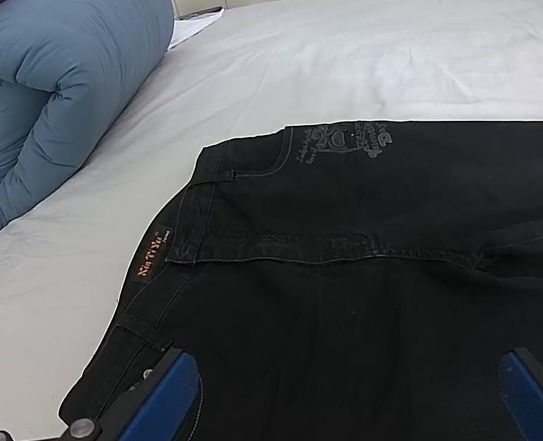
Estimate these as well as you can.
Where in the image do you see a white bed, and how far from the camera (in centimeters)?
[377, 58], 57.1 cm
Estimate the distance that separates the spot at pixel [359, 412] and the spot at pixel [455, 369]. In centimeters, please. Leave out the unit.
6.6
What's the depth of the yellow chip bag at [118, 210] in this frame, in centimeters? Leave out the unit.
Not in frame
